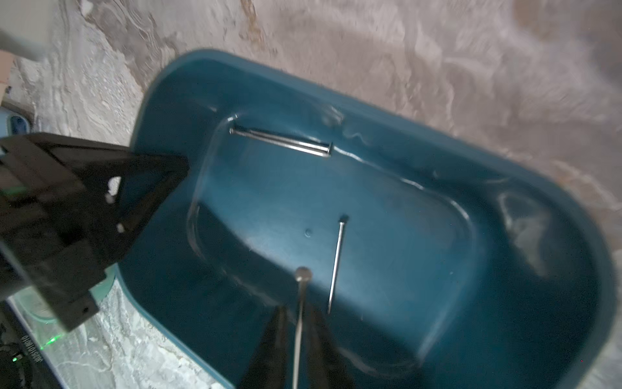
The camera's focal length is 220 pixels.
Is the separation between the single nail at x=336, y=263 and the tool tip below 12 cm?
Yes
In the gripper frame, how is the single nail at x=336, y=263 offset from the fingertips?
Right: 2.6 cm; down: 3.4 cm; forward: 6.7 cm
